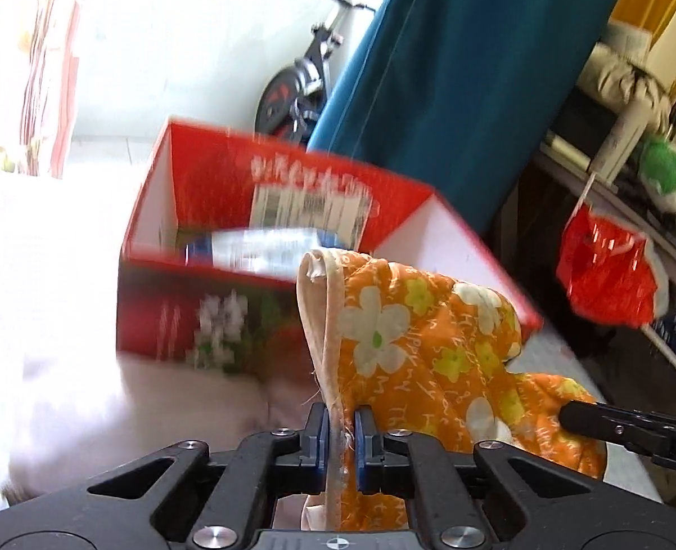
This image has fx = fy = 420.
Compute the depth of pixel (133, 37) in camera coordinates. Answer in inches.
57.9 in

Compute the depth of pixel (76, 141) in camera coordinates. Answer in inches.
63.4 in

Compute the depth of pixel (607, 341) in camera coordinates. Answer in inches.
31.5 in

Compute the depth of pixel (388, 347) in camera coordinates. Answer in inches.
5.9 in

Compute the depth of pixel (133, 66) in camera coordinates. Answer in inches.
61.4 in

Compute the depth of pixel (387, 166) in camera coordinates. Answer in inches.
21.3 in

